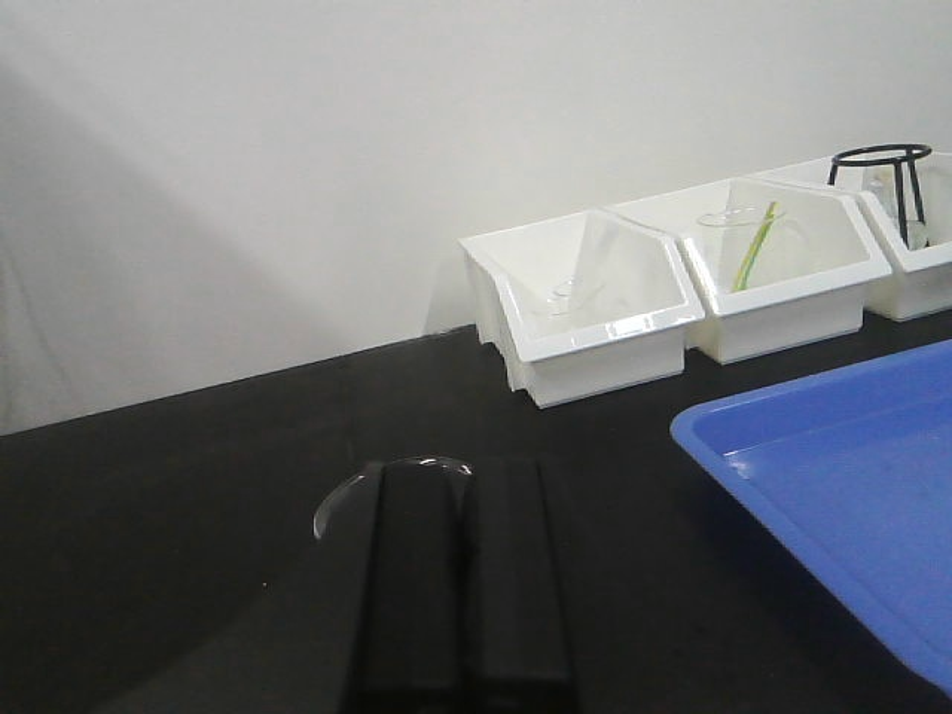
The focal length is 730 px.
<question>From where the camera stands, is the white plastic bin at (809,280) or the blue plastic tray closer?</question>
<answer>blue plastic tray</answer>
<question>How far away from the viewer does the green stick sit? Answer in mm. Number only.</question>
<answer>683</answer>
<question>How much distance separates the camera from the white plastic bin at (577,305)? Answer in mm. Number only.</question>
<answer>763</answer>
